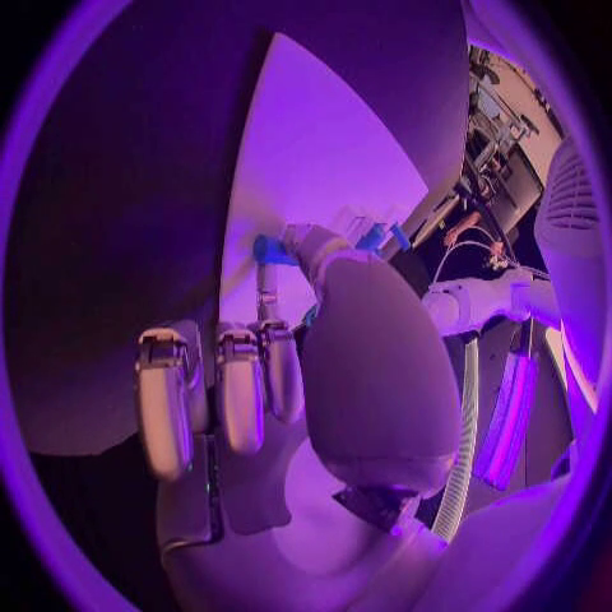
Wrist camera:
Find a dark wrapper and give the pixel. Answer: No dark wrapper in view.
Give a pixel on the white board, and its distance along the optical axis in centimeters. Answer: (319,142), 8.2 cm
